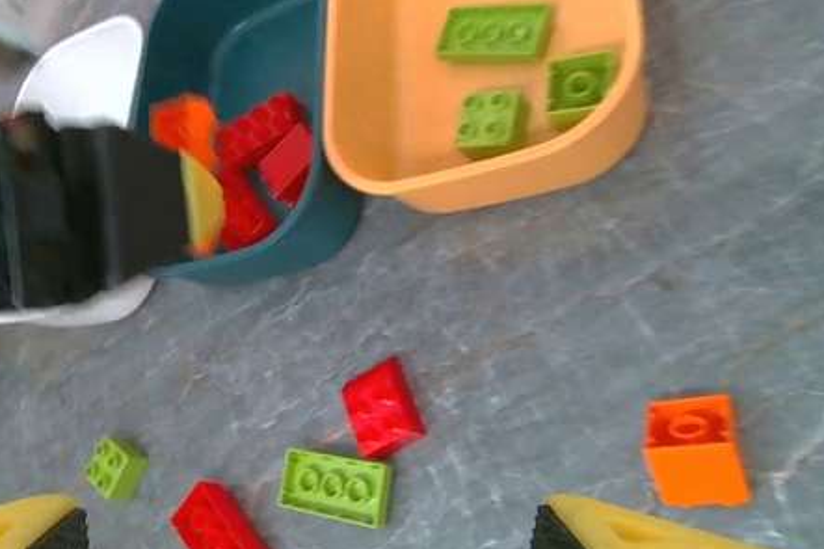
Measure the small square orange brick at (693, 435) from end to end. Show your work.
Actual size ≈ 4.3 cm
Edge pixels: (689, 396), (701, 505)
Apparent size = sqrt((701 - 689)^2 + (505 - 396)^2) = 110 px
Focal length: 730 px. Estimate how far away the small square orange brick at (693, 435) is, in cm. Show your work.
Depth = focal length * actual size / apparent size = 730 * 4.3 / 110 = 28.5 cm
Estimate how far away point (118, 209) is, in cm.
24.8
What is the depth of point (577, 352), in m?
0.34
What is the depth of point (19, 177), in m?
0.22
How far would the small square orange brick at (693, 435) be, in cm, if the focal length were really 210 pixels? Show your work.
Depth = focal length * actual size / apparent size = 210 * 4.3 / 110 = 8.2 cm
